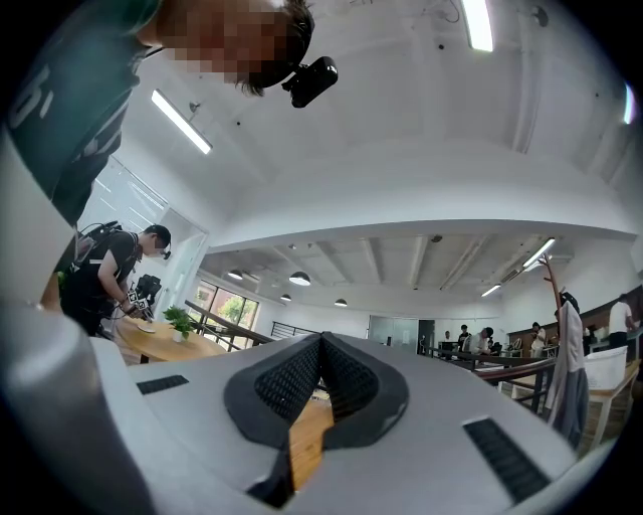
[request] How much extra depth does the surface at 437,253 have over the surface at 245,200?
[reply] roughly 2.4 ft
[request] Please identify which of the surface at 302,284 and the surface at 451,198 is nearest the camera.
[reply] the surface at 451,198
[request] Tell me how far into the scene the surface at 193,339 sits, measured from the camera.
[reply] roughly 3.9 ft
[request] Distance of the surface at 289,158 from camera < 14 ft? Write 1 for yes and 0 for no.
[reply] 1
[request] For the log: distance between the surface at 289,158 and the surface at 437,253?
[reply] roughly 14.4 ft
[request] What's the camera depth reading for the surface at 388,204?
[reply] roughly 4.5 ft
